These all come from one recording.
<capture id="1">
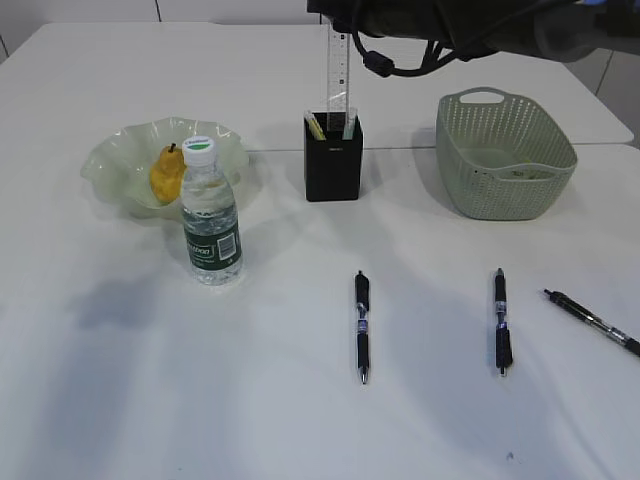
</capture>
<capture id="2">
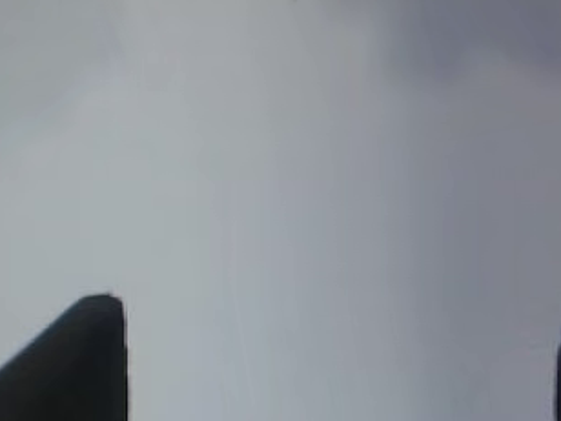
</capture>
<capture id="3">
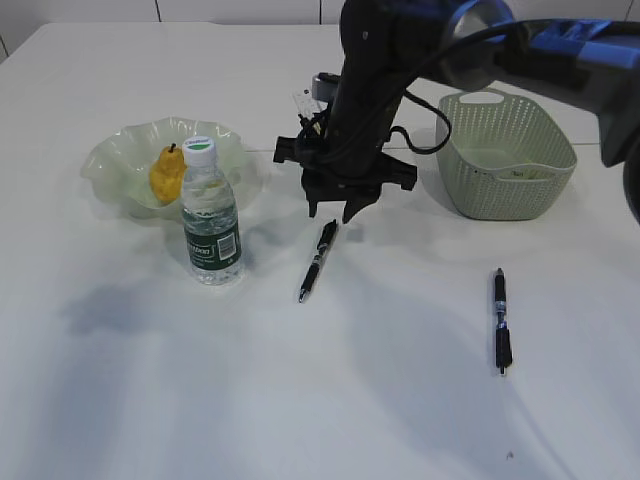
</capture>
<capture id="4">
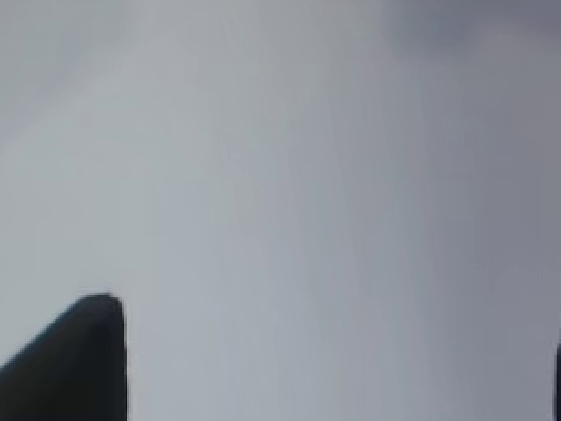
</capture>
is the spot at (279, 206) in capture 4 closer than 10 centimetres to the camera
no
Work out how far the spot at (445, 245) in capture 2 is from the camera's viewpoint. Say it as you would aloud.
twenty-eight centimetres
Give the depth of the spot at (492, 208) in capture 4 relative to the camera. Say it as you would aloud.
twenty-eight centimetres
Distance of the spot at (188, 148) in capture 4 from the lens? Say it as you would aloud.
twenty-eight centimetres
